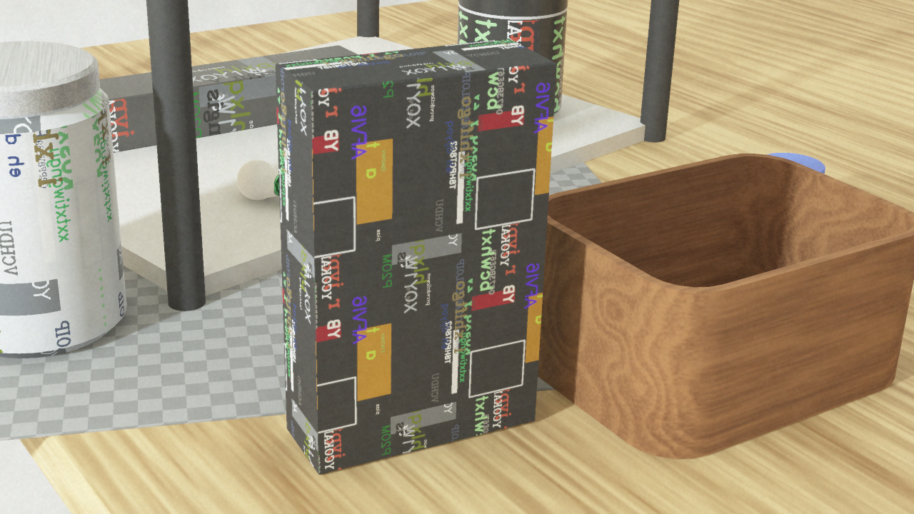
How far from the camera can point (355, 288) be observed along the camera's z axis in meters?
0.512

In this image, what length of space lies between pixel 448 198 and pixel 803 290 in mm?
162

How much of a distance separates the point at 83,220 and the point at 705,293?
28.7cm

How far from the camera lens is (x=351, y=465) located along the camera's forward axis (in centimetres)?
54.5

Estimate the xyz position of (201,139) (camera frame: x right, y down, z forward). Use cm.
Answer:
(-17.2, -7.9, 87.6)

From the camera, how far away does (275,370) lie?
24.37 inches

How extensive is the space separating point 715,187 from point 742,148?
10.52 inches

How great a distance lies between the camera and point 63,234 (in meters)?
0.599

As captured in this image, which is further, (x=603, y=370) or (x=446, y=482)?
(x=603, y=370)

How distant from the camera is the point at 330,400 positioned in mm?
527

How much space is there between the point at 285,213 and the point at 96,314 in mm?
157

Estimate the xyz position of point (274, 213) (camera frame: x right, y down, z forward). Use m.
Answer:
(-0.107, -0.026, 0.763)

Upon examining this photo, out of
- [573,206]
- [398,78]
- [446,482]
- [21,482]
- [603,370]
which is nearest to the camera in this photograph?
[398,78]

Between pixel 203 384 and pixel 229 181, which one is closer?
pixel 203 384

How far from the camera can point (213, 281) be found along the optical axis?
689mm

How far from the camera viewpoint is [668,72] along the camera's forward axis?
912 millimetres

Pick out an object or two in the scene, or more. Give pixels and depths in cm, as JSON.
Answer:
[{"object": "bulb", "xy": [258, 180], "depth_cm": 76.6}]

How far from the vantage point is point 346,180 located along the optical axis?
49.1 cm
